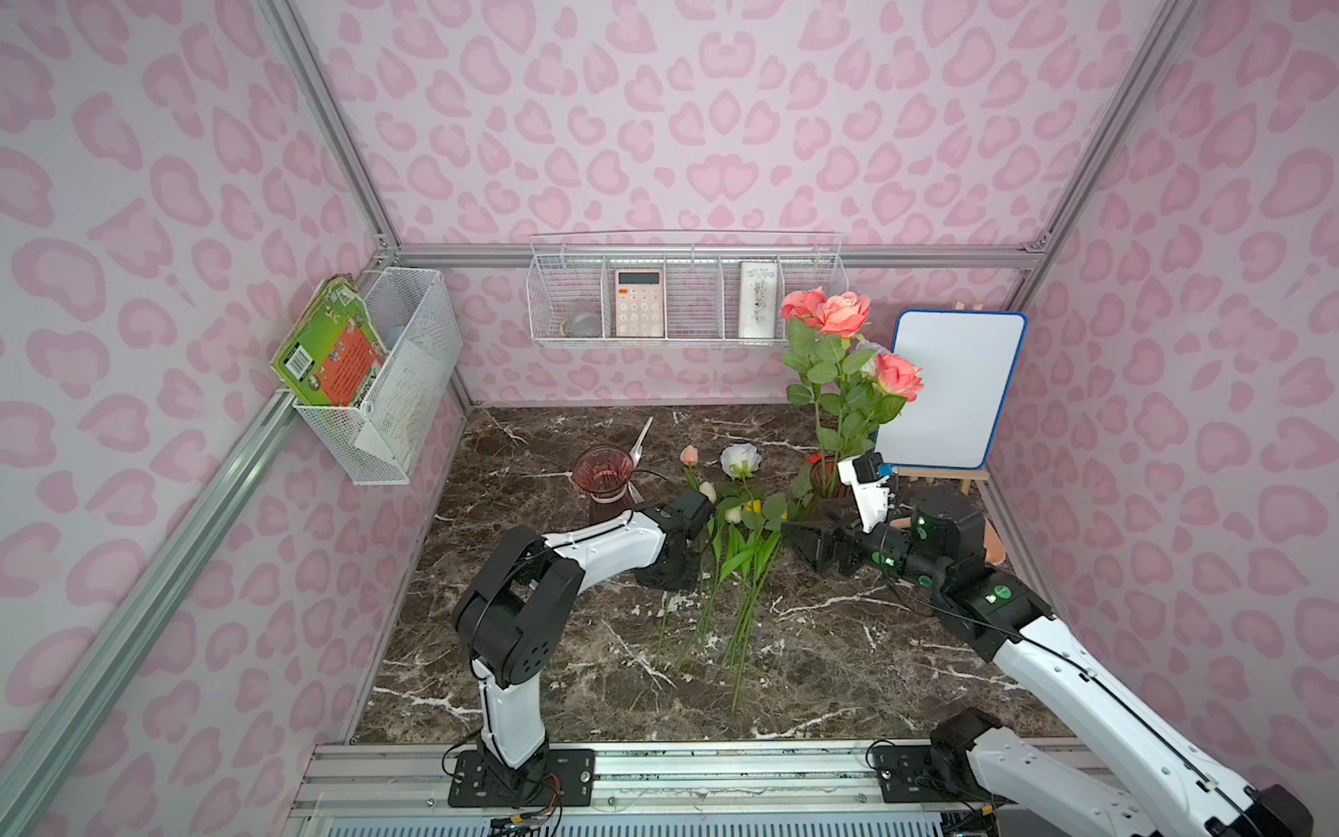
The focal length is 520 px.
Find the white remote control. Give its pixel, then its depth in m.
(758, 290), 0.938 m
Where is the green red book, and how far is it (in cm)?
(330, 352), 72.7 cm
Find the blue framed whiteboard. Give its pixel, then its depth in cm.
(966, 361), 90.3 cm
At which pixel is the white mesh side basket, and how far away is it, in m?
(381, 440), 0.735 m
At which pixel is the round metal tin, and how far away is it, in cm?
(582, 325), 95.0 cm
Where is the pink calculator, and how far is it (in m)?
(639, 293), 0.955 m
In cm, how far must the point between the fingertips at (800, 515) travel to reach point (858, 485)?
11.2
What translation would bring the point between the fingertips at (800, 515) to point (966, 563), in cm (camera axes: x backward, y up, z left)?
17.0, -2.9, -13.9
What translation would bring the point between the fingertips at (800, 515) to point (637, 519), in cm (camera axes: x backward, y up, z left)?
5.8, 0.1, 22.2
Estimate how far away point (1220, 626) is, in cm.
68.8
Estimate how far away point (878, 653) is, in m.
0.863
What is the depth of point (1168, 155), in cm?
74.5
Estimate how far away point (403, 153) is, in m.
0.851
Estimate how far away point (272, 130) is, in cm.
71.2
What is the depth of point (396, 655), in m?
0.871
